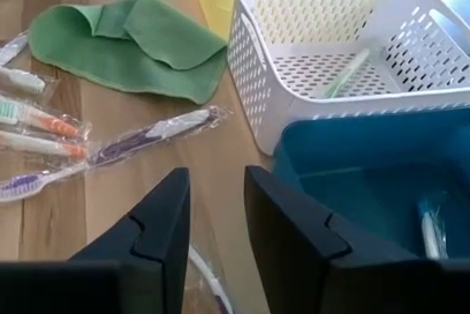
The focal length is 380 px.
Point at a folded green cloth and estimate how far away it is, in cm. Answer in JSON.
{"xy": [134, 44], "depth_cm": 36.2}
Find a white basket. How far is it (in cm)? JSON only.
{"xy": [353, 69], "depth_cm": 36.7}
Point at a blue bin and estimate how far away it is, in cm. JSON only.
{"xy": [387, 195], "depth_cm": 29.8}
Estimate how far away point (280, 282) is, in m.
0.077
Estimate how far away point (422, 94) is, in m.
0.256
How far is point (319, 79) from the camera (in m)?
0.374
